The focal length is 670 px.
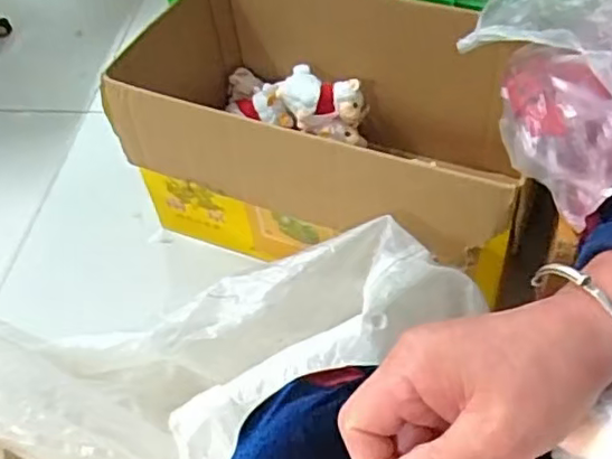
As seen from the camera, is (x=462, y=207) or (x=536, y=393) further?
(x=462, y=207)

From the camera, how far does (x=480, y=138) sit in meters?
1.01

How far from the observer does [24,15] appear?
1407 millimetres

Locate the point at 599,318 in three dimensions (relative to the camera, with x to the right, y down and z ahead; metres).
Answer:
(0.129, 0.039, 0.287)

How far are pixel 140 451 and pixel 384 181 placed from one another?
357 mm

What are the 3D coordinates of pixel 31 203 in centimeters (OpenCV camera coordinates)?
(-47.7, -4.9, 122.2)

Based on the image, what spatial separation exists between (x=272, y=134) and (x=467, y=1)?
1.103 feet

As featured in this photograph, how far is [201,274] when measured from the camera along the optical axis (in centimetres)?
101.9

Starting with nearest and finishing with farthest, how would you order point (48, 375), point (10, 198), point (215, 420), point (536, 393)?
point (536, 393)
point (215, 420)
point (48, 375)
point (10, 198)

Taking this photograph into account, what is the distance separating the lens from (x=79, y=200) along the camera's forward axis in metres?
1.11

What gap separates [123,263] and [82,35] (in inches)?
23.18

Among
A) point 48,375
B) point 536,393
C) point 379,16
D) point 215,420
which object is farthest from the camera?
point 379,16

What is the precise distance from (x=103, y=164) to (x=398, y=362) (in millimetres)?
897

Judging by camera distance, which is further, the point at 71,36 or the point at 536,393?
the point at 71,36

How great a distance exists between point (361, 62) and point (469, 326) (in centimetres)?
73.8

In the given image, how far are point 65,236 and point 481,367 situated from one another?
955 millimetres

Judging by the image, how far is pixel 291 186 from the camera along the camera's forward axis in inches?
30.90

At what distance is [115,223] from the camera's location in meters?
1.07

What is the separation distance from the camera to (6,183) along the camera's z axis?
1.21 metres

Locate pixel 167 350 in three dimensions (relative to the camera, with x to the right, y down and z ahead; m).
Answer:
(-0.128, 0.113, 0.651)

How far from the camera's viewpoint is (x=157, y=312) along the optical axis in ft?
3.38

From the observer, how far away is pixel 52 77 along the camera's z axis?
141.9 centimetres

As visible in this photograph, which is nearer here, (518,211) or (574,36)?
(574,36)
